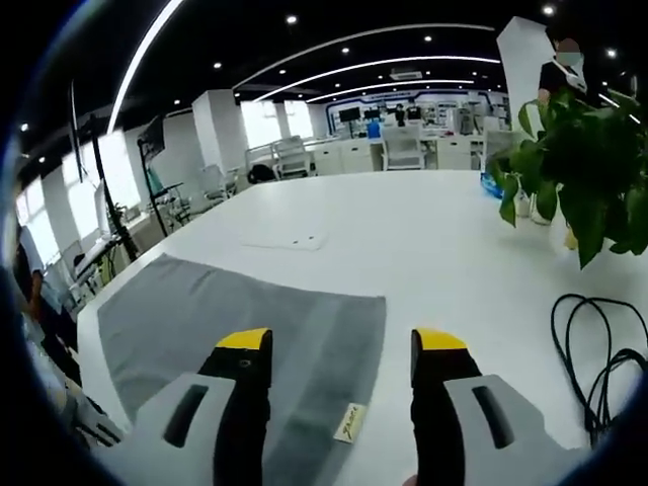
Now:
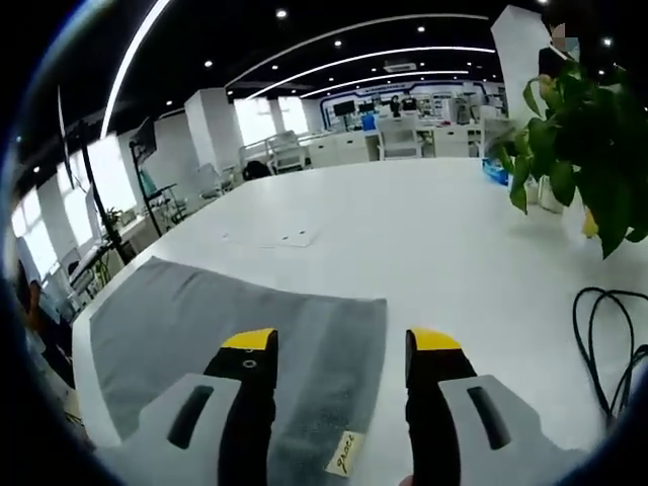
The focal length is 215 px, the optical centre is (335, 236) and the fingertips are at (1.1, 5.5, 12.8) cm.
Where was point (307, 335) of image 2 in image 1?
[316, 326]
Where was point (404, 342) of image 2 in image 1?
[409, 341]
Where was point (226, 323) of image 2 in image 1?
[241, 316]
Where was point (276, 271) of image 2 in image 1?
[288, 271]
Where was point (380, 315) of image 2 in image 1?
[380, 310]
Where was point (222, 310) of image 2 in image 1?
[238, 304]
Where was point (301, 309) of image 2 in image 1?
[310, 305]
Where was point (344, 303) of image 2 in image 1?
[348, 299]
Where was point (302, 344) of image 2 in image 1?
[311, 334]
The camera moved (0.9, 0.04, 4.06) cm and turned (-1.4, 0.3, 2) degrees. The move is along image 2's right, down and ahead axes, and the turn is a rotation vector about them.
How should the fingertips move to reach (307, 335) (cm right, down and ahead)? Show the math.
Same point in image 1: (316, 326)
Lens distortion: too large to triangulate
Depth: about 20.3 cm
Right of the camera: about -2.9 cm
Down from the camera: about 10.3 cm
From the fingertips = (right, down, depth) - fingertips = (-2.9, 10.3, 20.3) - (1.1, 5.5, 12.8) = (-4.0, 4.8, 7.5) cm
Would closing now pinch that exact spot? no
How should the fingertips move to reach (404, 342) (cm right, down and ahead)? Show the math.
Same point in image 1: (409, 341)
Lens distortion: too large to triangulate
Depth: about 17.5 cm
Right of the camera: about 6.5 cm
Down from the camera: about 10.0 cm
From the fingertips = (right, down, depth) - fingertips = (6.5, 10.0, 17.5) - (1.1, 5.5, 12.8) = (5.4, 4.5, 4.7) cm
Would closing now pinch that exact spot? no
